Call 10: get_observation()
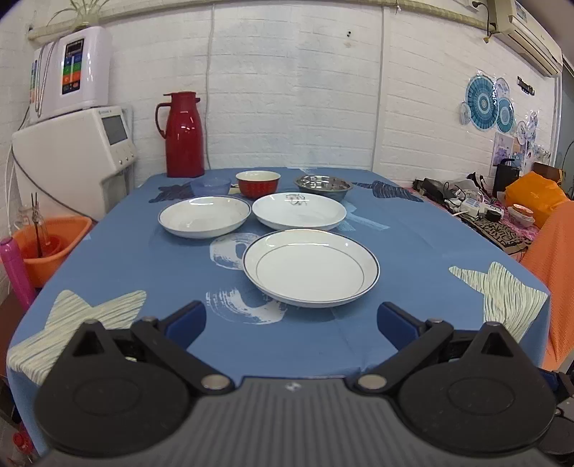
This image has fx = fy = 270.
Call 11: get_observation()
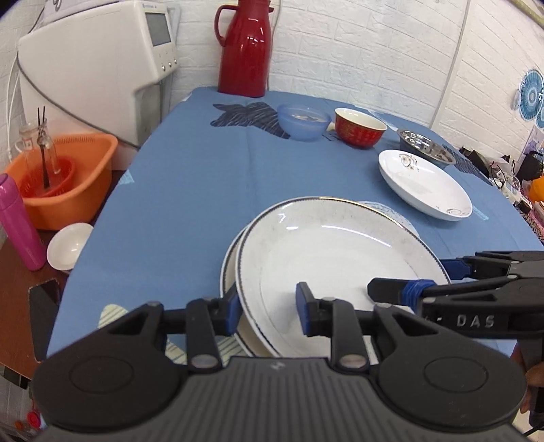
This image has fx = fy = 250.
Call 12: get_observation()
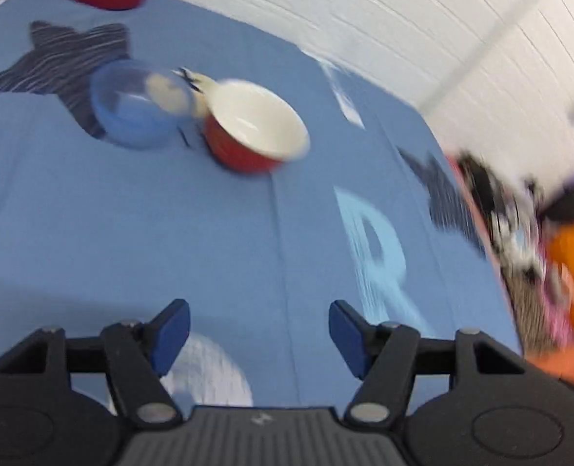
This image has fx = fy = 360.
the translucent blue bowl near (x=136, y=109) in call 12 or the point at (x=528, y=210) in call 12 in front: translucent blue bowl near (x=136, y=109) in call 12
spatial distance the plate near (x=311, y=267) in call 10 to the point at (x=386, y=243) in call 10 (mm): 172
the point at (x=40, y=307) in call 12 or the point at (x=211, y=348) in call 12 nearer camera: point at (x=40, y=307) in call 12
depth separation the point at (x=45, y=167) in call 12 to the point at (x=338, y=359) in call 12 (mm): 59
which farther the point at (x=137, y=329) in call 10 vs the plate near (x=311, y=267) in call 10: plate near (x=311, y=267) in call 10
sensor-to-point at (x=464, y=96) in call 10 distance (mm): 1020
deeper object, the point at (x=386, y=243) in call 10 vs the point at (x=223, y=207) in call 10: point at (x=223, y=207) in call 10
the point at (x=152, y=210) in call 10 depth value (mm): 558
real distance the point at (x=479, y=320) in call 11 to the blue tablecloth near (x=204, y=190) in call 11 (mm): 285
